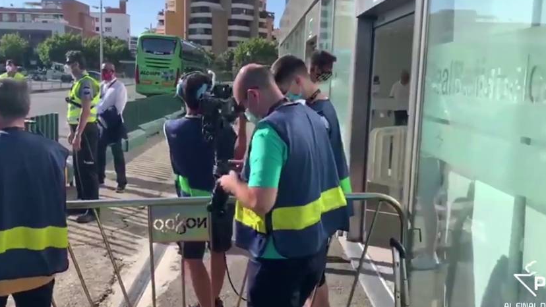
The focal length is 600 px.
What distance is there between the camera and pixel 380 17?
5.88 m

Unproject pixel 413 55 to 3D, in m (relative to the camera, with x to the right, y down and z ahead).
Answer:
(0.95, -0.66, 4.07)

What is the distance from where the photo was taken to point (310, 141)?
9.21 ft

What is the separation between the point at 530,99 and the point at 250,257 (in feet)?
4.80

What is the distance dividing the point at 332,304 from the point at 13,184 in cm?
286

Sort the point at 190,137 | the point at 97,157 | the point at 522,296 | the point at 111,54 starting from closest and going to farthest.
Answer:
1. the point at 522,296
2. the point at 190,137
3. the point at 97,157
4. the point at 111,54

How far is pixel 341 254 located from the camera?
6042 mm

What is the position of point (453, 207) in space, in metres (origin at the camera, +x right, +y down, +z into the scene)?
(1.03, 0.31, 3.43)

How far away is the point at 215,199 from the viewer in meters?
3.10

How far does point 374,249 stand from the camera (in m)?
6.15

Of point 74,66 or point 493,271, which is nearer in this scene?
point 493,271

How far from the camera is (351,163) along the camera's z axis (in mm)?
6357

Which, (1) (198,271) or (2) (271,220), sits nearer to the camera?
(2) (271,220)

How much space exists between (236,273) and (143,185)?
14.5 ft

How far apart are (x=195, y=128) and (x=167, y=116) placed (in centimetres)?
1651

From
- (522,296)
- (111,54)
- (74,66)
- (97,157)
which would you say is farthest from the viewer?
(111,54)

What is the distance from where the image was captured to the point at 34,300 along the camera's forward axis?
2966 mm

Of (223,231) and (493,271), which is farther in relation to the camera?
(223,231)

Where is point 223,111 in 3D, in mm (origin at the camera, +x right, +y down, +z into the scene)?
(-324, -272, 3900)

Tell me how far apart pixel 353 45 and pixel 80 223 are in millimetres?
3736

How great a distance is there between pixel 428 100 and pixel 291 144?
1444 millimetres

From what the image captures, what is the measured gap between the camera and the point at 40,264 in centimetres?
288

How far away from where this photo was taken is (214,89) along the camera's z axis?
4065mm
